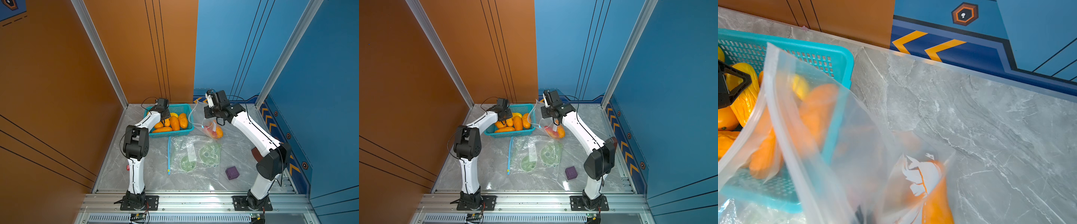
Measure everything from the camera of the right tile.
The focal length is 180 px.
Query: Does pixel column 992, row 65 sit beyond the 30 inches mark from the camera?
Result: no
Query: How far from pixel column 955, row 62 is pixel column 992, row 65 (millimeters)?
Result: 79 millimeters
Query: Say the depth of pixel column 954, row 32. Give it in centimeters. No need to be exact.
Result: 41 centimeters
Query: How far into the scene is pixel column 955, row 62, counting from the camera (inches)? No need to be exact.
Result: 19 inches
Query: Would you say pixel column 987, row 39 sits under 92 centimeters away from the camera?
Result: yes
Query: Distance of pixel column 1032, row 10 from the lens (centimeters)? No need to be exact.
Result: 35 centimeters
